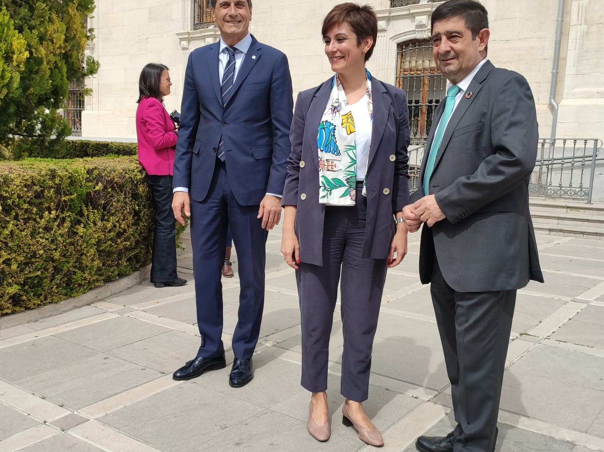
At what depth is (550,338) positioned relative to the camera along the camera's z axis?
4.58 m

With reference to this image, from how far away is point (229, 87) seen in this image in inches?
145

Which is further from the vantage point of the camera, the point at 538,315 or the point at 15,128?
the point at 15,128

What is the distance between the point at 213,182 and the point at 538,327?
2.85 metres

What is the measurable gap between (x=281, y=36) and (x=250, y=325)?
14.7m

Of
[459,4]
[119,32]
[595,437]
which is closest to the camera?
[459,4]

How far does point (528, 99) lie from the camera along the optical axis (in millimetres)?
2400

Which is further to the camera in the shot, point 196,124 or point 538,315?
point 538,315

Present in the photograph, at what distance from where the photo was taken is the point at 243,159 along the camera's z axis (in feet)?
11.9

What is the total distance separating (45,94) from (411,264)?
14.4 feet

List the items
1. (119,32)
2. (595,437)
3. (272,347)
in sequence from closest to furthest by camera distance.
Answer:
(595,437) → (272,347) → (119,32)

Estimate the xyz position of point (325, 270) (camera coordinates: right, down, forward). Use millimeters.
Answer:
(114, 217, 2984)

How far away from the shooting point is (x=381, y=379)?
148 inches

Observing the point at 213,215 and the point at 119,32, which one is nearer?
the point at 213,215

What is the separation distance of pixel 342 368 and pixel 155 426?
38.4 inches

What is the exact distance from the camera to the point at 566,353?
4234 millimetres

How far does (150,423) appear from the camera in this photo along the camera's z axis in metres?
3.11

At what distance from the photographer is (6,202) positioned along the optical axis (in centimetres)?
448

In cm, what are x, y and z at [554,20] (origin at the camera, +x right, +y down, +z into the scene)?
(526, -426, 1290)

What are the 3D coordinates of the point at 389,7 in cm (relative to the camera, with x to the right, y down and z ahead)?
(216, -536, 1532)

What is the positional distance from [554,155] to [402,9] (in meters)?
5.28

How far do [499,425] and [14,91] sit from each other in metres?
4.93

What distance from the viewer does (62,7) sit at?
21.6 ft
